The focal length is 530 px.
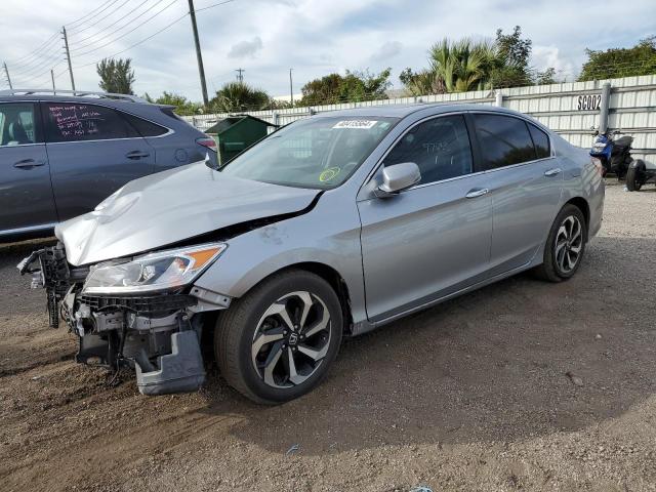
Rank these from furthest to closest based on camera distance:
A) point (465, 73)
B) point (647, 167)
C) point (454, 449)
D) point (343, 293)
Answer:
point (465, 73) → point (647, 167) → point (343, 293) → point (454, 449)

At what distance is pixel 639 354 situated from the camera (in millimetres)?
3494

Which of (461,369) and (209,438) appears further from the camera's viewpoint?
(461,369)

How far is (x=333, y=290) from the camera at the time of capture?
9.86 feet

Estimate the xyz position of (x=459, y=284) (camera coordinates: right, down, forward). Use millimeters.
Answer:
(936, 273, 3750)

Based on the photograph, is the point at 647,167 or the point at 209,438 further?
the point at 647,167

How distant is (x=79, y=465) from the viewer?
2486 millimetres

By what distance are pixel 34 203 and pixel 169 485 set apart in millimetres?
4171

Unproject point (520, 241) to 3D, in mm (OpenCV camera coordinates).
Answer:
(1532, -37, 4207)

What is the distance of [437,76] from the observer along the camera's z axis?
1819 centimetres

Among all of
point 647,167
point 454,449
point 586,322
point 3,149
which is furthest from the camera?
point 647,167

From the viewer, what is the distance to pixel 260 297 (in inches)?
105

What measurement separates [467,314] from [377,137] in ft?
5.43

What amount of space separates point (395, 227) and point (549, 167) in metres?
1.99

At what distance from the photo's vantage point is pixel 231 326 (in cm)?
263

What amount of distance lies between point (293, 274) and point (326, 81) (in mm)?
35514

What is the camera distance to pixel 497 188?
3914 millimetres

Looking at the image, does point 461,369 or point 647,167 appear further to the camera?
point 647,167

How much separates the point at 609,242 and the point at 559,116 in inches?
273

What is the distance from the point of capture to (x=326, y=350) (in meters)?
3.01

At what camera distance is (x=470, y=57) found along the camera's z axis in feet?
57.2

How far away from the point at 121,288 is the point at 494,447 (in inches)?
76.9

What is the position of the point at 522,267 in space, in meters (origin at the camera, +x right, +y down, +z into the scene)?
(1.61, 0.17, 4.37)
